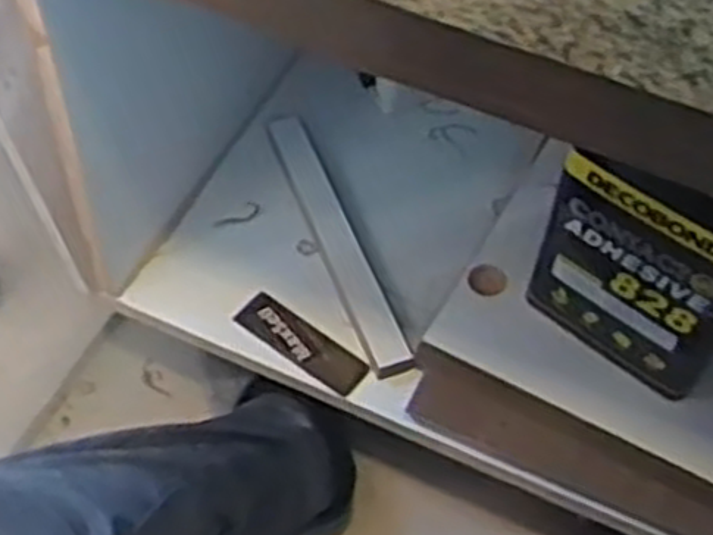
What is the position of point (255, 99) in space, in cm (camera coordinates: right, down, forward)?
(-10.5, -17.4, 111.3)

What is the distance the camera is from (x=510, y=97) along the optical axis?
0.596 meters

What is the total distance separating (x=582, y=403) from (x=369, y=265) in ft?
0.770

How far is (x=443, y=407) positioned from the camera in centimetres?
92.4

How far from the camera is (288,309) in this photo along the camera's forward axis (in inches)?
39.30

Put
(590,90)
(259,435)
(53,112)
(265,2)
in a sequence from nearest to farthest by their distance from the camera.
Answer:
1. (590,90)
2. (265,2)
3. (53,112)
4. (259,435)

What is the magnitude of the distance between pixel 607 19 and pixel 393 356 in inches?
20.04

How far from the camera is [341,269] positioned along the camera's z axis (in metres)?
1.006

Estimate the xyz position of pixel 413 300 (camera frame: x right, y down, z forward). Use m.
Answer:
(0.054, 0.031, 1.014)

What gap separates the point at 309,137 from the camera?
1.102 meters

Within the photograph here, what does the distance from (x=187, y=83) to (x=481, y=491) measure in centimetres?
47.4

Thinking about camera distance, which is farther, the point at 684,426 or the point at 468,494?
the point at 468,494

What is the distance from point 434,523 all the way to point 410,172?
1.129 feet

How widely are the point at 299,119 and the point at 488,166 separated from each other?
20.2 cm

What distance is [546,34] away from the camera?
51.0 centimetres

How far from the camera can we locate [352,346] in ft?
3.174

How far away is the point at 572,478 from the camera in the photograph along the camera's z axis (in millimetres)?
890

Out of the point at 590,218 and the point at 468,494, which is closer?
the point at 590,218

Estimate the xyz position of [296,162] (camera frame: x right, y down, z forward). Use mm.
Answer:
(-61, -106, 1086)

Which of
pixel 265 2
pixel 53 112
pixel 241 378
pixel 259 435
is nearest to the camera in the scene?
pixel 265 2

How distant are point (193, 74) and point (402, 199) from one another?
0.782 ft

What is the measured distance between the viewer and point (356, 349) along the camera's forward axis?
965 millimetres

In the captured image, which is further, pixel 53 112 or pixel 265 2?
pixel 53 112
